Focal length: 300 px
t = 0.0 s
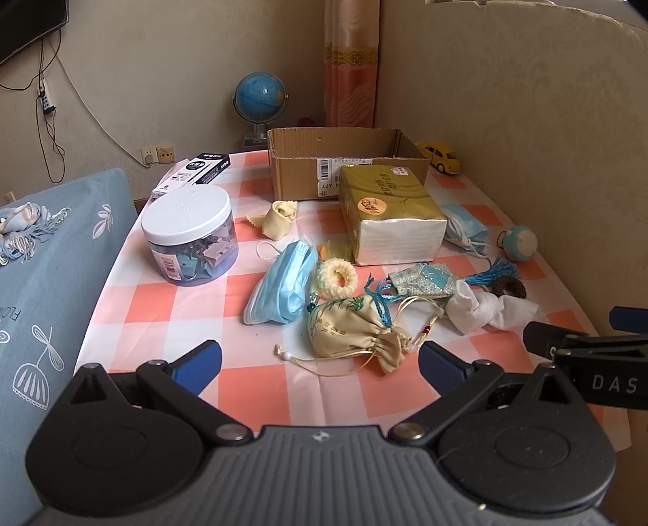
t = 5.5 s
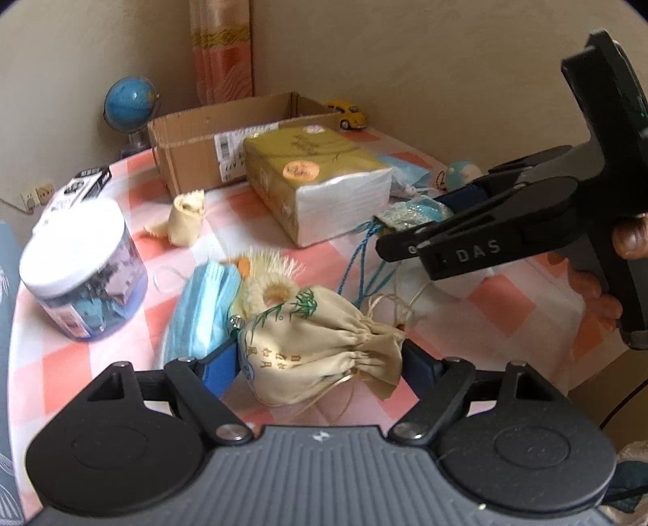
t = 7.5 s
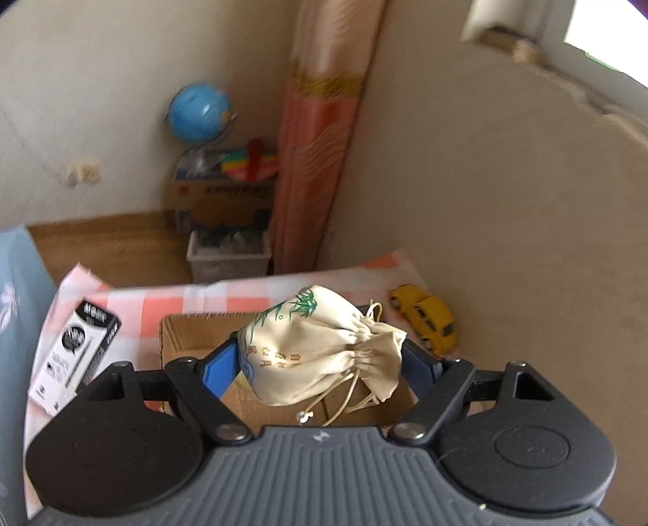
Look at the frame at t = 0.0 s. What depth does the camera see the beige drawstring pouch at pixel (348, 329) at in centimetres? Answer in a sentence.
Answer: Seen from the camera, the beige drawstring pouch at pixel (348, 329) lies at a depth of 23.5 cm.
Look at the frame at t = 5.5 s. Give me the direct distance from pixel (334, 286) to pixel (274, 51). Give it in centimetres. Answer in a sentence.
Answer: A straight line from pixel (334, 286) to pixel (274, 51) would be 74.8 cm long.
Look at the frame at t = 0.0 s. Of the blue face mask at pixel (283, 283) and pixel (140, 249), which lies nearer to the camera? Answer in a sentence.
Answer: In the depth comparison of the blue face mask at pixel (283, 283) and pixel (140, 249), the closer one is the blue face mask at pixel (283, 283).
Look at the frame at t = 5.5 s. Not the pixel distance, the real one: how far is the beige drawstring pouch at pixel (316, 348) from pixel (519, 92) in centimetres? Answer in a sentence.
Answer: A string stretched from the beige drawstring pouch at pixel (316, 348) to pixel (519, 92) would measure 37.4 cm.
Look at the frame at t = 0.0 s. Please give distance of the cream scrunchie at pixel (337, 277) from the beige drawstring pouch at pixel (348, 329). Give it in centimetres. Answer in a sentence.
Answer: distance from the cream scrunchie at pixel (337, 277) to the beige drawstring pouch at pixel (348, 329) is roughly 8.1 cm
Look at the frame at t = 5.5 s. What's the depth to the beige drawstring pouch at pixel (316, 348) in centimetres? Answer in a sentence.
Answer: The distance from the camera to the beige drawstring pouch at pixel (316, 348) comes out to 13.1 cm.
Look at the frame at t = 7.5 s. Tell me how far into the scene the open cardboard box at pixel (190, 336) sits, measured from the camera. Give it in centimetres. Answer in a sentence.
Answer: The open cardboard box at pixel (190, 336) appears at a camera distance of 28.5 cm.
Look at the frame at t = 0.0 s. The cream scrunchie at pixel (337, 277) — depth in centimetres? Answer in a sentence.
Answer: The cream scrunchie at pixel (337, 277) appears at a camera distance of 30.6 cm.
